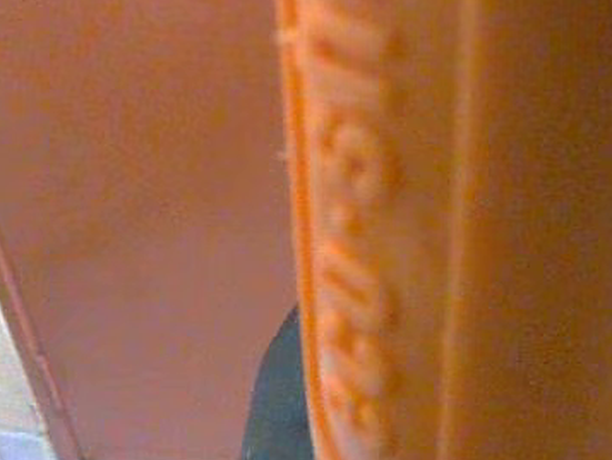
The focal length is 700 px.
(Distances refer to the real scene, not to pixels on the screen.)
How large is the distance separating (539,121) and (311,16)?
20 millimetres

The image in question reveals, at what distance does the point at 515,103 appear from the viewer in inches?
1.80

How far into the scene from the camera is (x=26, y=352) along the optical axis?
3.582ft

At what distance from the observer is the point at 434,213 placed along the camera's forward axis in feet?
0.17

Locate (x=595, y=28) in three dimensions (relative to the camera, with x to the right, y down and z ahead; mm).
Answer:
(19, -13, 42)

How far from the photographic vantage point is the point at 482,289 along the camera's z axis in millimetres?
53

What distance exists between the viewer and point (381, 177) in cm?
5.5

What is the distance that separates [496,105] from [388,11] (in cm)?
1.0

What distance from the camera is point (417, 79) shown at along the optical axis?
4.9 centimetres

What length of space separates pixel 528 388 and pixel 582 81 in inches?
1.00

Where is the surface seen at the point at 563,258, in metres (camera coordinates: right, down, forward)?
(0.019, 0.002, 0.049)

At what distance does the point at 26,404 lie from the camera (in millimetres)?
1165

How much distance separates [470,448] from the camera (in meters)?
0.06

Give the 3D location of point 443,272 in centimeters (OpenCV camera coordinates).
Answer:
(1.1, 0.3, 5.4)

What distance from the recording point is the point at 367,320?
61mm

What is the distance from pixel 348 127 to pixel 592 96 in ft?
0.06

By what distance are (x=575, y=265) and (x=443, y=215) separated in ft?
0.03
